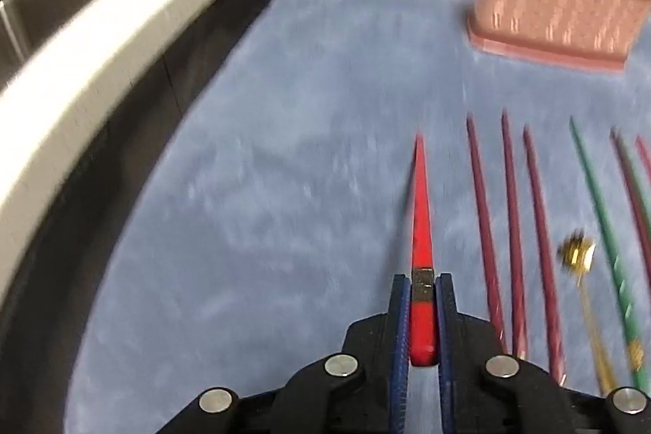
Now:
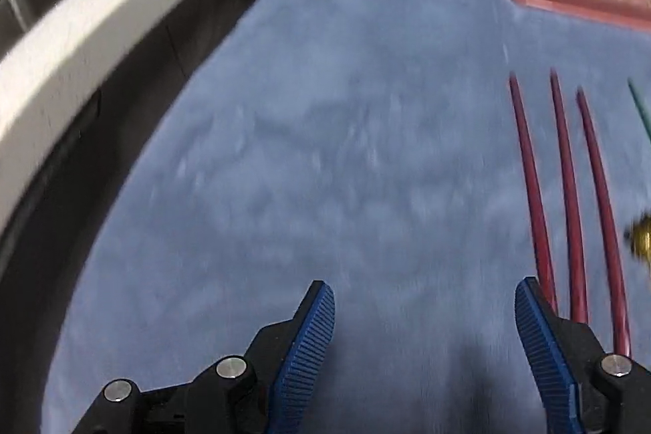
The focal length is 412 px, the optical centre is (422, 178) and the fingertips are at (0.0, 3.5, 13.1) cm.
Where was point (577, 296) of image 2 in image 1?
[517, 301]
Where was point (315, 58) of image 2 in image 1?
[301, 97]
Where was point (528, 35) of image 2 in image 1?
[484, 78]
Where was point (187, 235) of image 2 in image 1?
[200, 250]
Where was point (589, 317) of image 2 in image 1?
[526, 317]
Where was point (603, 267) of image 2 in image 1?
[539, 277]
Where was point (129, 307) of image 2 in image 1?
[151, 312]
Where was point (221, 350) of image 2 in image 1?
[240, 346]
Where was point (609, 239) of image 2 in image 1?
[544, 254]
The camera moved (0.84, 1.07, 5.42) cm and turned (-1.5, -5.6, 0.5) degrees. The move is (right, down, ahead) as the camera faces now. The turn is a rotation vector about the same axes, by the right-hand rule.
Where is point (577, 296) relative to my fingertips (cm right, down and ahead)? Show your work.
Same point in image 1: (517, 301)
Lens distortion: too large to triangulate
Depth by eye: about 18.1 cm
Right of the camera: about 7.4 cm
Down from the camera: about 5.6 cm
From the fingertips = (right, down, depth) - fingertips = (7.4, 5.6, 18.1) - (0.0, 3.5, 13.1) = (7.4, 2.1, 5.0) cm
Between the fingers? no
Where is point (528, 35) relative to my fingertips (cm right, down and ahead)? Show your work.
Same point in image 1: (484, 78)
Lens distortion: too large to triangulate
Depth by eye: about 30.9 cm
Right of the camera: about 8.5 cm
Down from the camera: about -11.5 cm
From the fingertips = (right, down, depth) - fingertips = (8.5, -11.5, 30.9) - (0.0, 3.5, 13.1) = (8.5, -15.0, 17.8) cm
Between the fingers? no
